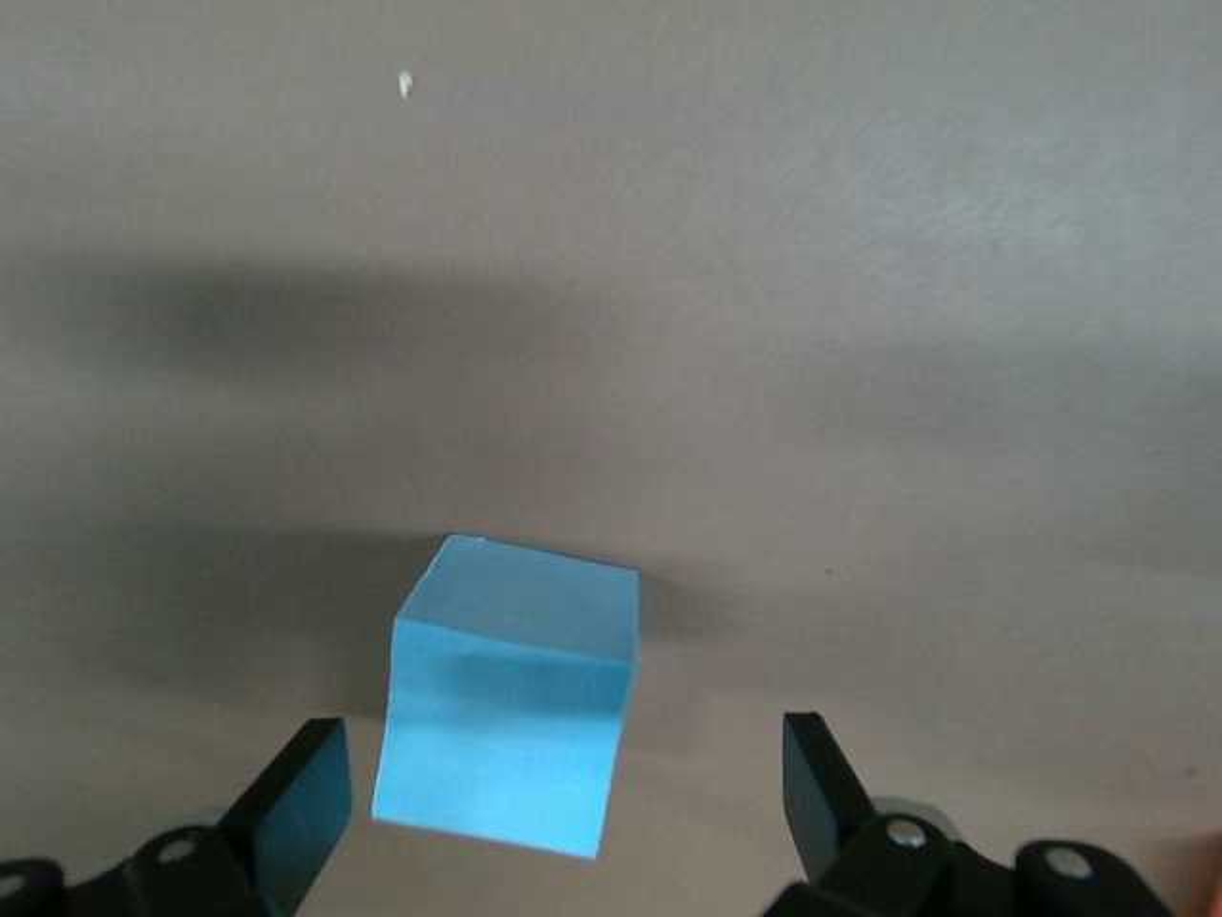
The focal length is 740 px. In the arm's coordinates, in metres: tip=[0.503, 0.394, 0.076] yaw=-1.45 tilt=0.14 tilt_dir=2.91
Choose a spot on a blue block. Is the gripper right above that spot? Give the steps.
Blue block: at (516, 639)
Spot straight below the gripper: (573, 692)
Error right in the image ≈ -0.015 m
Error up in the image ≈ 0.012 m
Image right, in the arm's axes = (cos(yaw), sin(yaw)) = (cos(-1.45), sin(-1.45)) = (0.121, -0.993)
Image up, in the arm's axes = (-sin(yaw), cos(yaw)) = (0.993, 0.121)
Move = error right · image right + error up · image up = -0.015 · (0.121, -0.993) + 0.012 · (0.993, 0.121) = (0.010, 0.016) m
New position = tip + move = (0.503, 0.394) + (0.010, 0.016) = (0.513, 0.410) m
Distance to move = √(0.010² + 0.016²) = 0.019 m
Lined up (within 0.02 m)? 0.019 < 0.02, so yes
